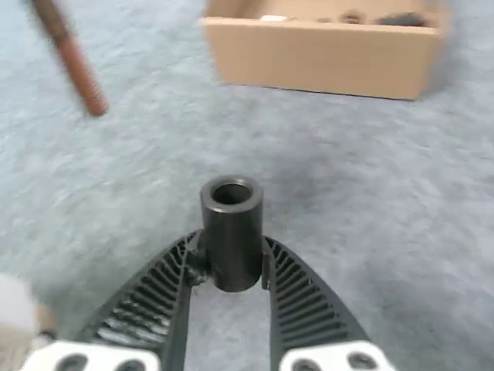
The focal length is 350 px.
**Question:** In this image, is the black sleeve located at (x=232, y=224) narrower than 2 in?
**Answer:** yes

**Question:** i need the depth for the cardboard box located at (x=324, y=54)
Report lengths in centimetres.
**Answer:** about 29.2 cm

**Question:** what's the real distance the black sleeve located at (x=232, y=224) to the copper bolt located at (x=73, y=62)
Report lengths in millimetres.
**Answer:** about 91 mm

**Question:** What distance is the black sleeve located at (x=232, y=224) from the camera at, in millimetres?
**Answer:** about 110 mm

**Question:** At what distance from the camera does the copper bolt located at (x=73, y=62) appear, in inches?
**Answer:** about 5.3 in

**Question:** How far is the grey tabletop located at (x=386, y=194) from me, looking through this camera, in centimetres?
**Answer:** about 26.1 cm

